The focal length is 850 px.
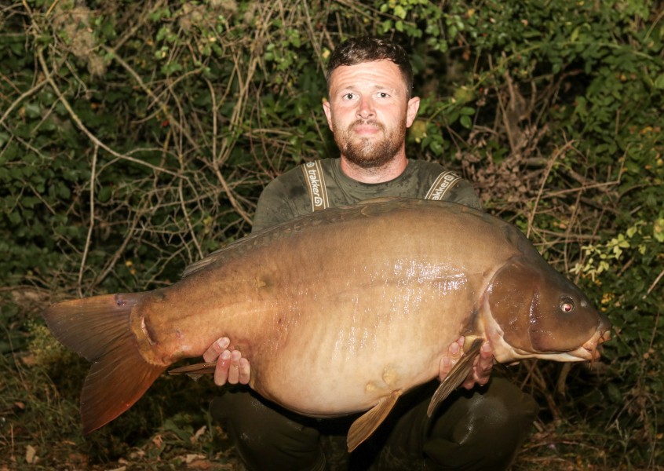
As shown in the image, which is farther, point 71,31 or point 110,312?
point 71,31

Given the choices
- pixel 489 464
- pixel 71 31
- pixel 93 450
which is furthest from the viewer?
pixel 71 31

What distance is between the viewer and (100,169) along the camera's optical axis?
4.43 meters

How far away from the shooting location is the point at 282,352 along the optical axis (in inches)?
88.7

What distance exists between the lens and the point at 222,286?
2.25m

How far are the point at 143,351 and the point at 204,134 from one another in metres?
2.43

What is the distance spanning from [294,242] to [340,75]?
89cm

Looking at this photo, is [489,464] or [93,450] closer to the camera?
[489,464]

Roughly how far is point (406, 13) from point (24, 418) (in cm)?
271

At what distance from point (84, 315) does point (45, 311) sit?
0.10 meters

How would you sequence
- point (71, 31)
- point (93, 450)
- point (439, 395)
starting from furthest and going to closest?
point (71, 31) > point (93, 450) > point (439, 395)

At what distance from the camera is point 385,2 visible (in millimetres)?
4270

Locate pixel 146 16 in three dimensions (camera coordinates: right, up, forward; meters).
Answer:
(-0.98, 1.15, 4.47)

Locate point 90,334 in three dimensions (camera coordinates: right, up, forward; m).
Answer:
(-0.64, -0.26, 2.25)

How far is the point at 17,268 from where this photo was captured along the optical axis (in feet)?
14.9

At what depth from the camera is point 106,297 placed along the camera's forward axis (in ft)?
7.46

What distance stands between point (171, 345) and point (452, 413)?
941mm

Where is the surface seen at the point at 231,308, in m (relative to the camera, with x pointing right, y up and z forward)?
(-0.27, -0.19, 2.25)

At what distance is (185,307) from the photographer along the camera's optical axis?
2.24m

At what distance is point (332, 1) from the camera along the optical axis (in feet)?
14.4

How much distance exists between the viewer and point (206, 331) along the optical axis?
7.38 ft

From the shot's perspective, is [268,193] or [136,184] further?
[136,184]

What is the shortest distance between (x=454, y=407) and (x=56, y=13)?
289 cm
